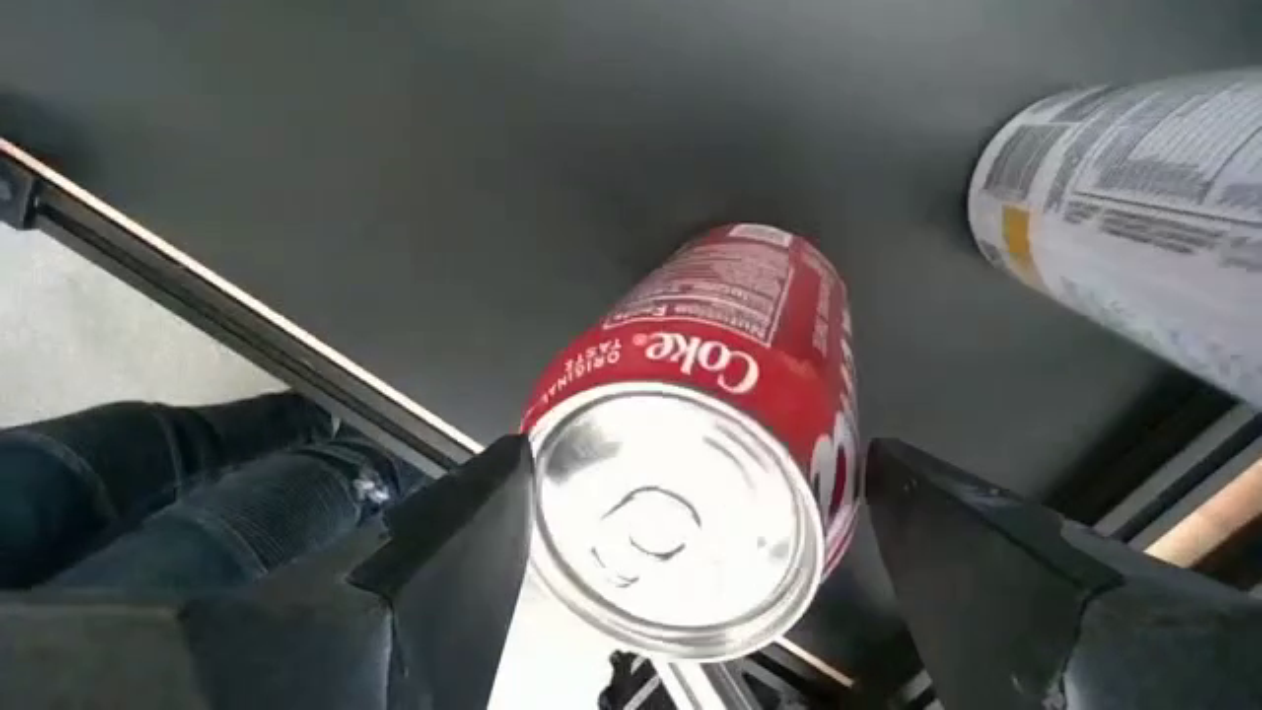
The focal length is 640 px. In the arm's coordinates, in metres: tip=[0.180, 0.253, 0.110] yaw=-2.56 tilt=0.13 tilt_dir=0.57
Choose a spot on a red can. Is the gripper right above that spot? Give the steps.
Red can: at (689, 474)
Spot straight below the gripper: (701, 468)
Offset right in the image ≈ -0.001 m
Offset up in the image ≈ 0.003 m
Image right, in the arm's axes = (cos(yaw), sin(yaw)) = (cos(-2.56), sin(-2.56)) = (-0.836, -0.549)
Image up, in the arm's axes = (-sin(yaw), cos(yaw)) = (0.549, -0.836)
Move = offset right × image right + offset up × image up = -0.001 × (-0.836, -0.549) + 0.003 × (0.549, -0.836) = (0.002, -0.002) m
Target = tip + move = (0.180, 0.253) + (0.002, -0.002) = (0.182, 0.251) m
Length of the move = √(0.002² + (-0.002)²) = 0.003 m
Lined up (within 0.02 m)? 0.003 < 0.02, so yes
